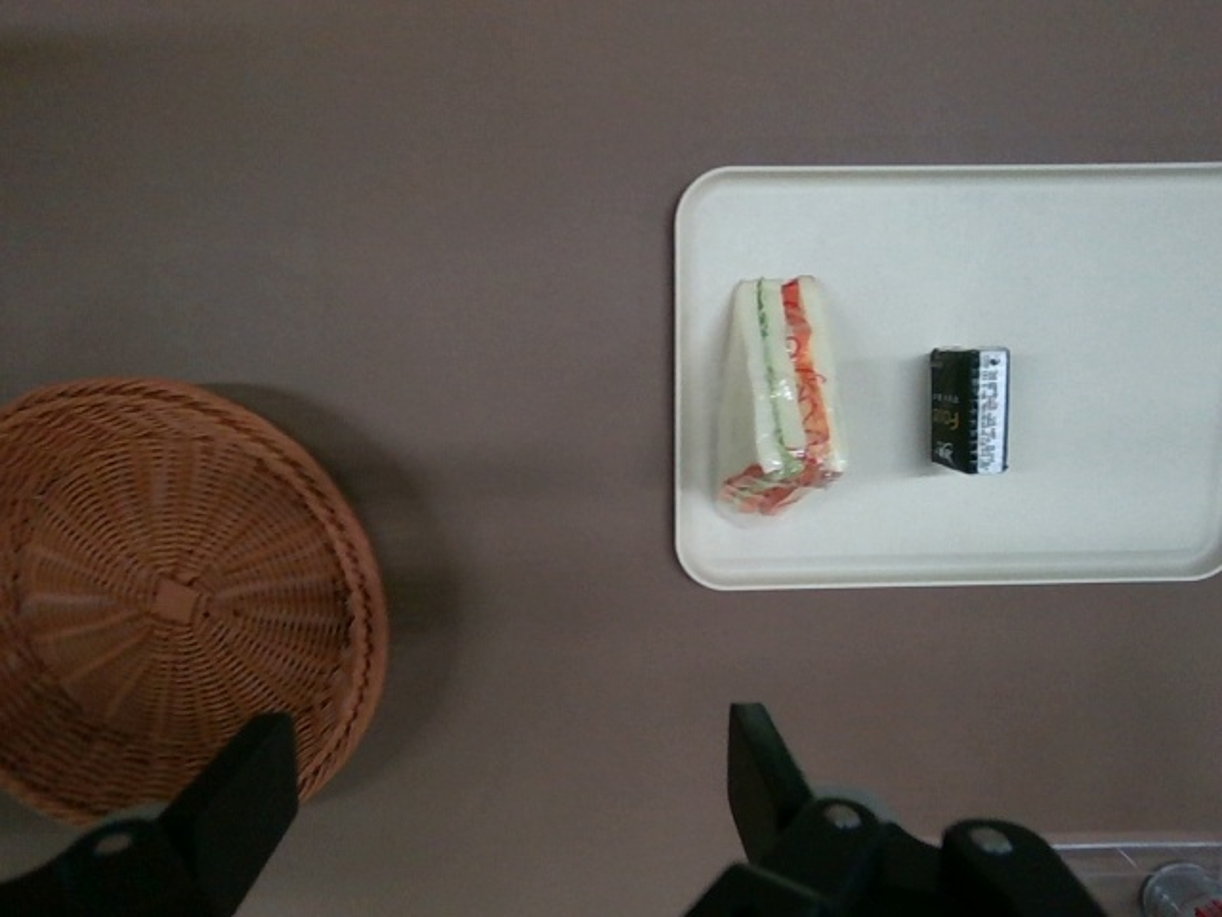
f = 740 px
Operator: If the round reddish-brown basket at column 151, row 572 is your reference, is the sandwich up or down in this image?
Robot: up
Operator: From what you can see, is the small black packet too wide to fit between fingers opened to 0.02 m?
Robot: Yes.
Operator: The round reddish-brown basket at column 151, row 572 is the destination. Which way should the small black packet be pushed: left or right?
Robot: left
Operator: which direction does the small black packet need to be dragged to reach the sandwich, right or left?
Robot: left
Operator: Taking the round reddish-brown basket at column 151, row 572 as reference, does the cream tray at column 1089, row 499 lie to the right or left of it in the picture?
Robot: right
Operator: To be placed on the round reddish-brown basket at column 151, row 572, does the small black packet have to go down or up in the frame?
Robot: down
